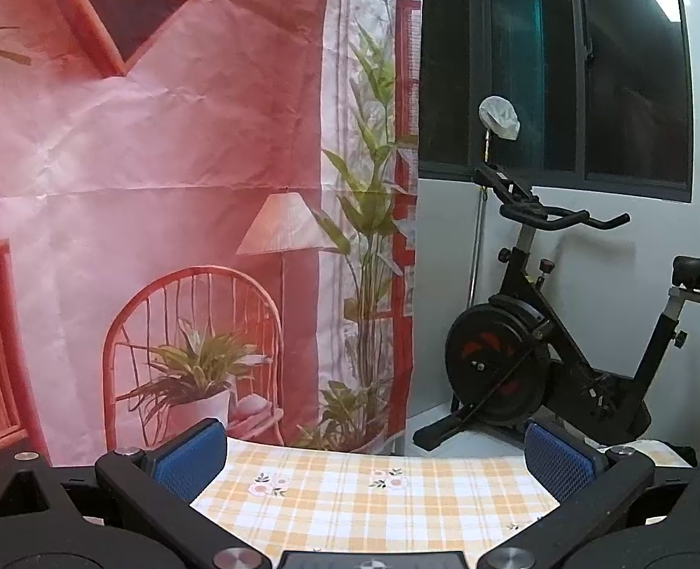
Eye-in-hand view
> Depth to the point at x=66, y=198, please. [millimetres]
about 587 mm
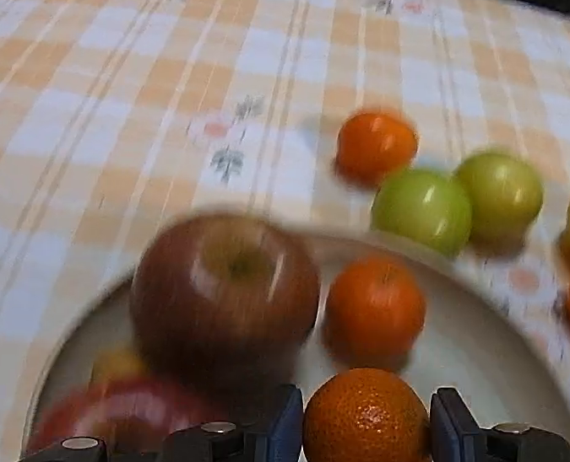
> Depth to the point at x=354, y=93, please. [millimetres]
about 381 mm
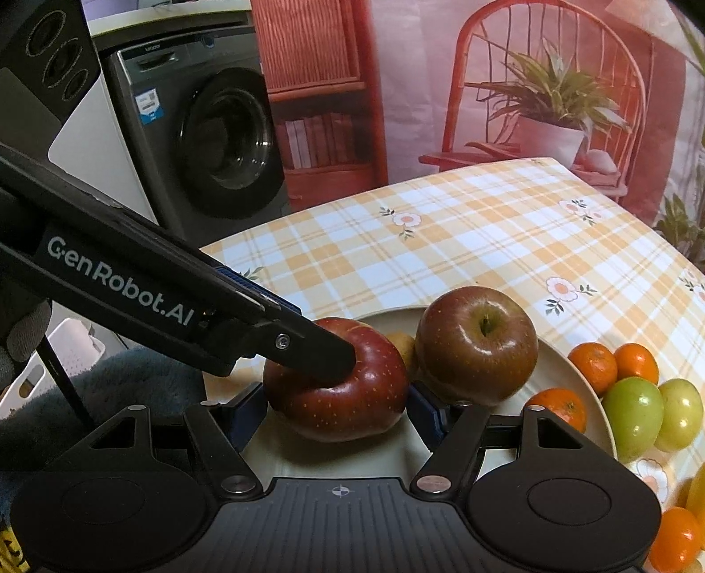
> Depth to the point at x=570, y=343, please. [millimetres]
about 203 mm
